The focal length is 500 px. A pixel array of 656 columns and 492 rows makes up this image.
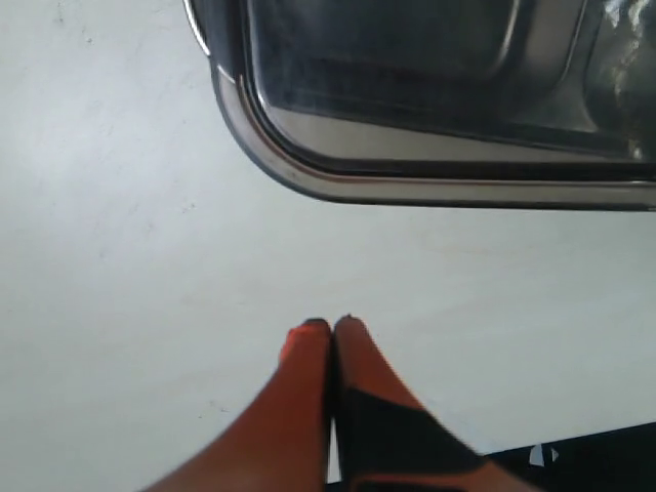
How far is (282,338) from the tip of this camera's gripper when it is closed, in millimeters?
167

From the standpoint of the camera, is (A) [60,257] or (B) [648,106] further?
(A) [60,257]

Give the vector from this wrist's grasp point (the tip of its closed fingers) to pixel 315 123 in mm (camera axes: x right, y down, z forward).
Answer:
(-6, -66, 56)

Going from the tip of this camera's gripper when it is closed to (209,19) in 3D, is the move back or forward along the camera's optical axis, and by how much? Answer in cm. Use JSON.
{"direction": "forward", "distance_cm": 4.0}

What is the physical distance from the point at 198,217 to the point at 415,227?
110 mm

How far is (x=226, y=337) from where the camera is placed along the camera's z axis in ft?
0.934

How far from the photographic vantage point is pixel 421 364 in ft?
0.913

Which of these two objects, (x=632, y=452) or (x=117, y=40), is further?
(x=632, y=452)

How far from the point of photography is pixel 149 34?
0.749 ft

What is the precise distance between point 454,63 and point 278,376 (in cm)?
17.4

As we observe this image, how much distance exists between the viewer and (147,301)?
0.922 feet

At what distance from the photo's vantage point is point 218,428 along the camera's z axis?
309 millimetres

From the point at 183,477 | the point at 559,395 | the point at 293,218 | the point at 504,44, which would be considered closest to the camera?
the point at 183,477

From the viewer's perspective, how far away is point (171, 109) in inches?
9.44

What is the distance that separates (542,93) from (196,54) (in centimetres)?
15.4

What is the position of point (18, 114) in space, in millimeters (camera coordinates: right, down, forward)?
(-150, -53, 249)

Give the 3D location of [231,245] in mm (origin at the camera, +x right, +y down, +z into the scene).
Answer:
(-50, 12, 263)

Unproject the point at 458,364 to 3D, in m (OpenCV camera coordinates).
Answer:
(0.072, 0.077, 0.276)

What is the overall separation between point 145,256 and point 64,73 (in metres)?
0.097

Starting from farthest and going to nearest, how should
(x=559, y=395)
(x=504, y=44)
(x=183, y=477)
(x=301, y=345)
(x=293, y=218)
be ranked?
(x=559, y=395), (x=293, y=218), (x=504, y=44), (x=301, y=345), (x=183, y=477)

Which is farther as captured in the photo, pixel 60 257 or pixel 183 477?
pixel 60 257

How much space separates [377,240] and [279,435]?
0.187m

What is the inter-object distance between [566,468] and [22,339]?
325mm

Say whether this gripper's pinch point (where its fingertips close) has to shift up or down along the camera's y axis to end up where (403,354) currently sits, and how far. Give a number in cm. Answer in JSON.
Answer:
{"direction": "down", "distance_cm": 4.0}

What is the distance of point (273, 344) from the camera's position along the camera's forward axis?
0.283 metres

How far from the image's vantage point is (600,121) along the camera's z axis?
221mm

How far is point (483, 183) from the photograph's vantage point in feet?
0.555
